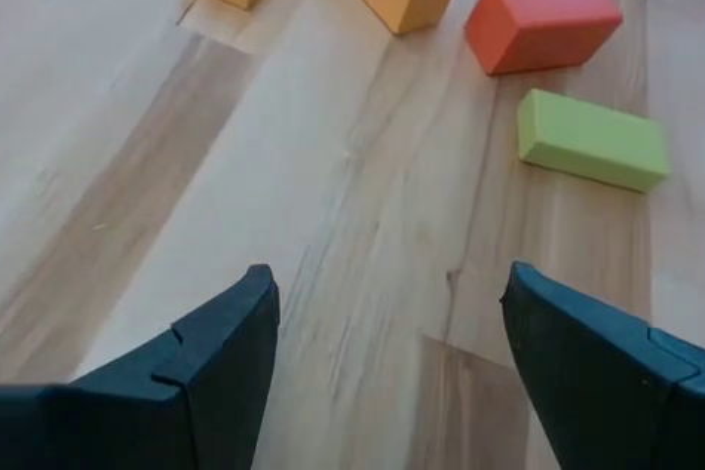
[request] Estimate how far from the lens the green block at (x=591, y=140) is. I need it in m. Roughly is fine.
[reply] 0.20
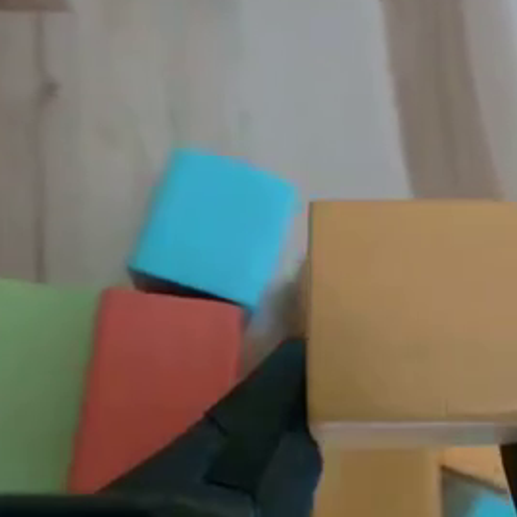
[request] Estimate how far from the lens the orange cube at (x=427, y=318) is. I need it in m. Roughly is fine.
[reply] 0.08
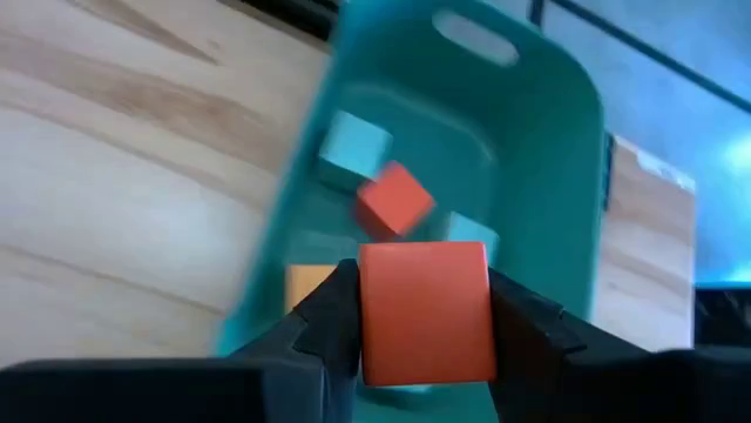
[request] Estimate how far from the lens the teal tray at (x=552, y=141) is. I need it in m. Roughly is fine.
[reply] 0.22
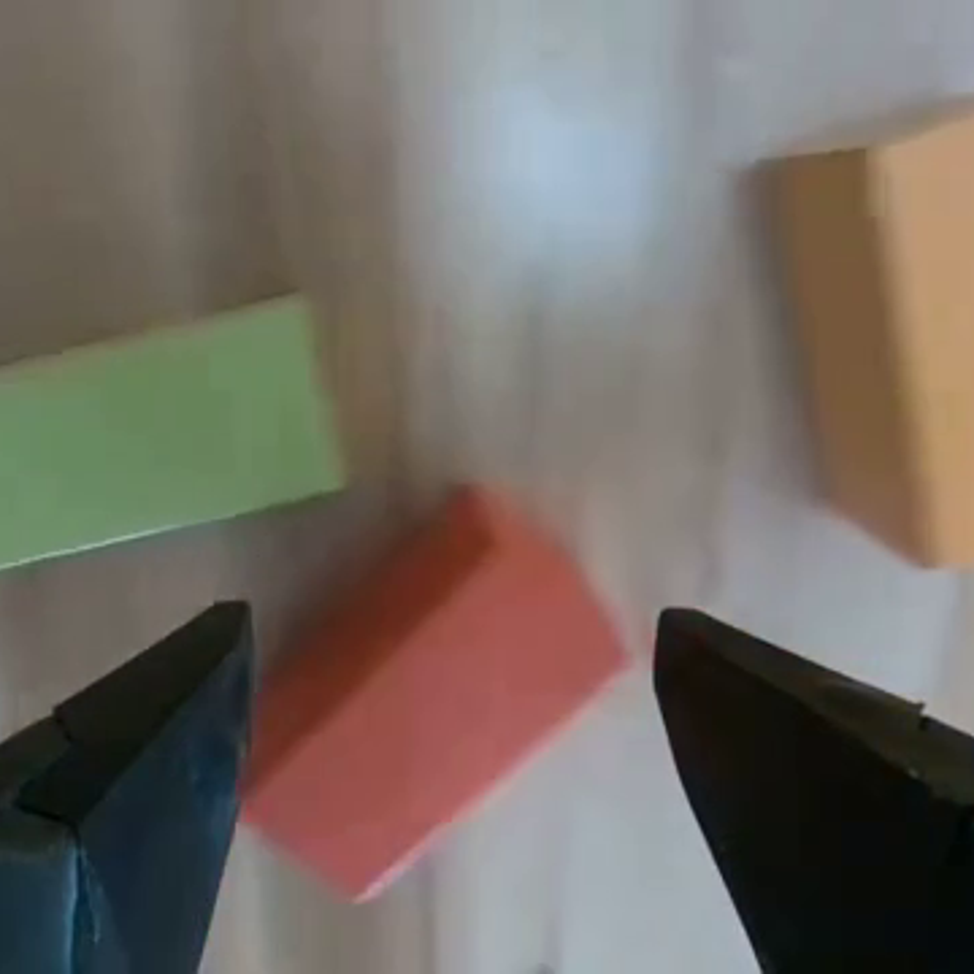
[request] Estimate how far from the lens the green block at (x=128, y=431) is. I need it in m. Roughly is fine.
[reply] 0.13
